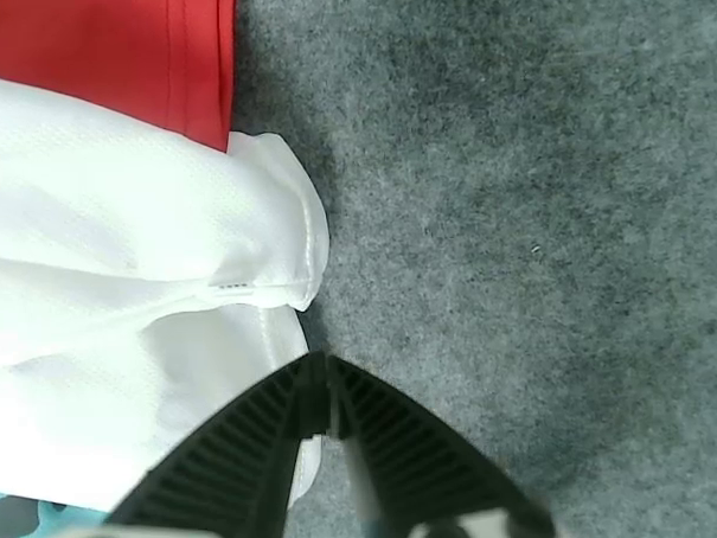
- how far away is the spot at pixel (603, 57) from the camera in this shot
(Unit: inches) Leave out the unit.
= 8.2
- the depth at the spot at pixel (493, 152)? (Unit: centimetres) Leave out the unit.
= 21.6
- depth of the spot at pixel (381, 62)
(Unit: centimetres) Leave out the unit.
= 21.0
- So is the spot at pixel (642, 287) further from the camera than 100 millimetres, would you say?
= Yes
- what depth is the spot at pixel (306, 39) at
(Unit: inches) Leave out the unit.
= 8.3
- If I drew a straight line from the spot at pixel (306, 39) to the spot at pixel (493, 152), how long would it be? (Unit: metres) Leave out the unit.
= 0.086
